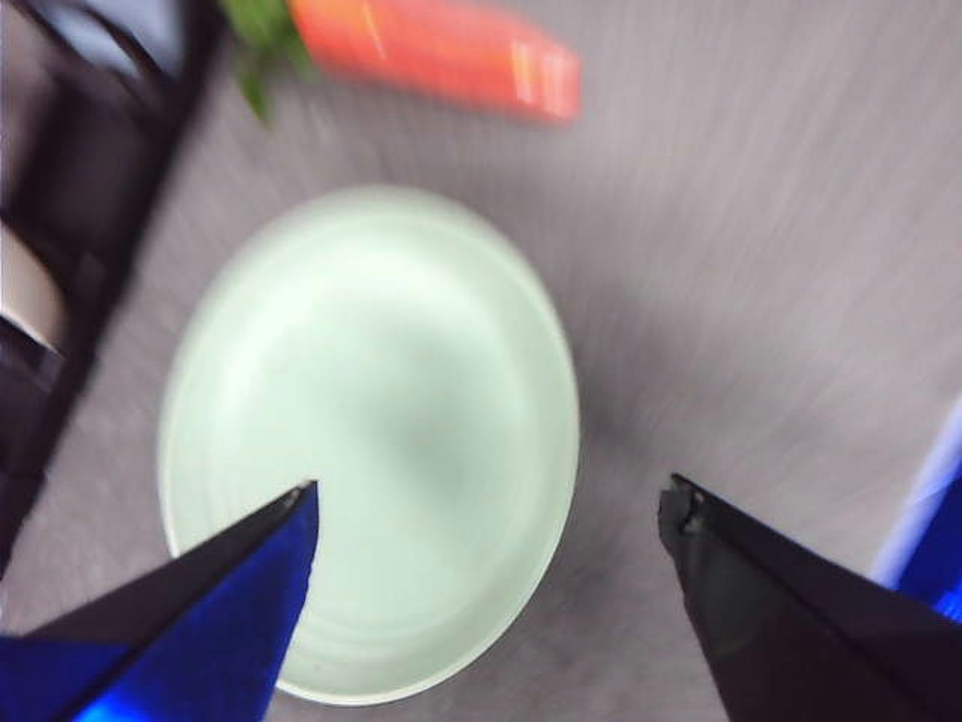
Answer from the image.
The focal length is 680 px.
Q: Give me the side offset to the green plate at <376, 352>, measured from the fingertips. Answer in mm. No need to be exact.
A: Left 50 mm.
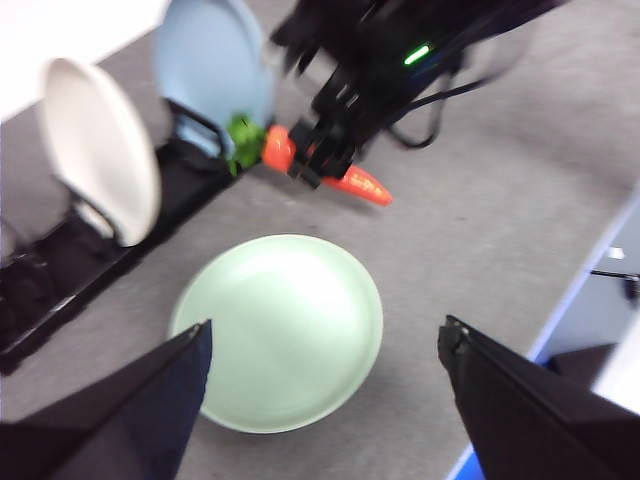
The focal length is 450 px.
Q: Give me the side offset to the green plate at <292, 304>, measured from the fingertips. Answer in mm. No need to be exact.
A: Left 35 mm.
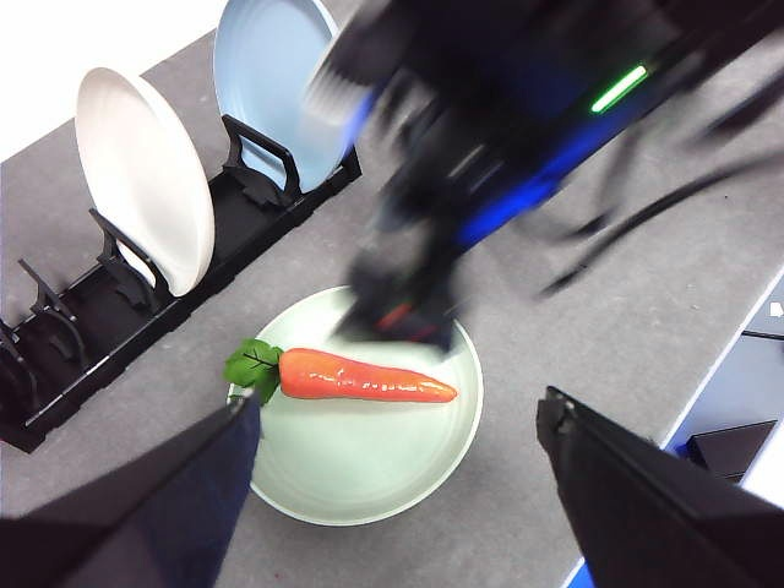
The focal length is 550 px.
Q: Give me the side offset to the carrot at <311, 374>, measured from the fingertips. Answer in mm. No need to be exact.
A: Left 70 mm.
